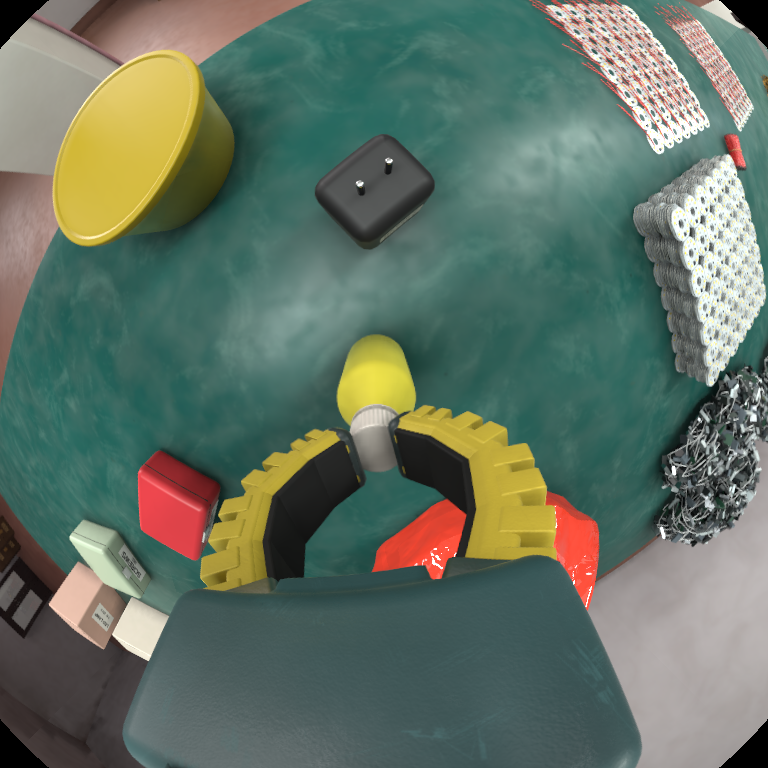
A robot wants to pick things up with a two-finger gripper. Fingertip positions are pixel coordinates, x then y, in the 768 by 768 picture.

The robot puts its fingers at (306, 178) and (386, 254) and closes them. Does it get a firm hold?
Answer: Yes

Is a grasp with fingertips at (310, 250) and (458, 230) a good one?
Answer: No

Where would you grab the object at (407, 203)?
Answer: [[322, 234], [426, 151]]

